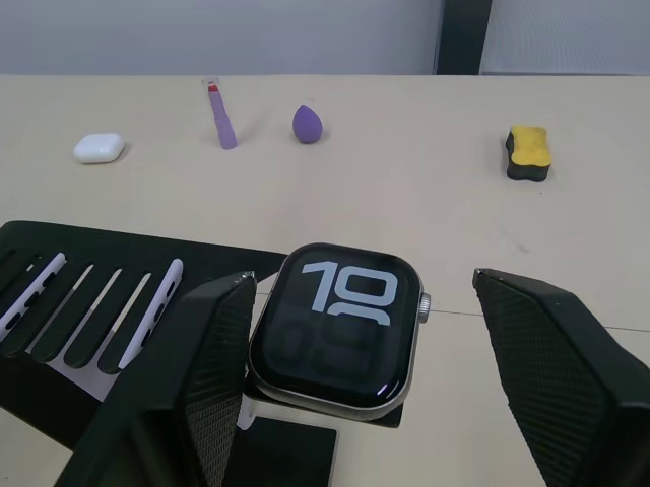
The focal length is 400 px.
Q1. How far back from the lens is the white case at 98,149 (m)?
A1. Maybe 0.485 metres.

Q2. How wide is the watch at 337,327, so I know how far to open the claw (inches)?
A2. The watch at 337,327: about 1.5 inches.

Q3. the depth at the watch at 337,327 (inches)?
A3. It's 3.7 inches away.

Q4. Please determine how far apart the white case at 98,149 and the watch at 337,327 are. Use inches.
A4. The distance is about 19.7 inches.

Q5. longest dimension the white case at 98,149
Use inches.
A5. Maybe 2.5 inches.

